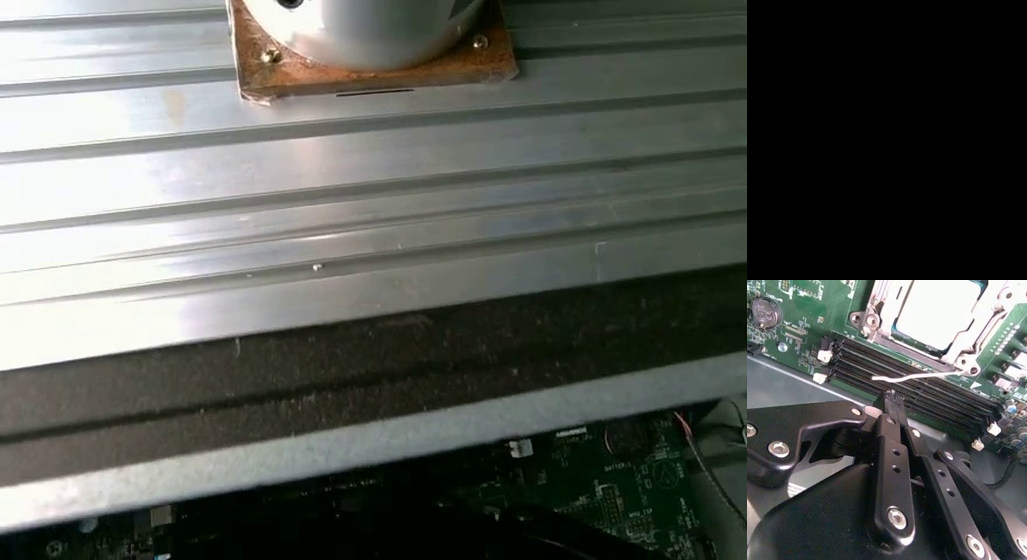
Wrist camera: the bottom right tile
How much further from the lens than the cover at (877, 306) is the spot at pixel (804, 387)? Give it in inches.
1.6 inches
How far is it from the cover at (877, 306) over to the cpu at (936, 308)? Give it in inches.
1.5 inches
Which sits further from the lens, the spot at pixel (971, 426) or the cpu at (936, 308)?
The spot at pixel (971, 426)
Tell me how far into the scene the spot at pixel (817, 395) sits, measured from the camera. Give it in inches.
7.5 inches
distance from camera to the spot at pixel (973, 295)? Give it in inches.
5.5 inches
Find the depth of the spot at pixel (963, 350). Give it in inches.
6.4 inches
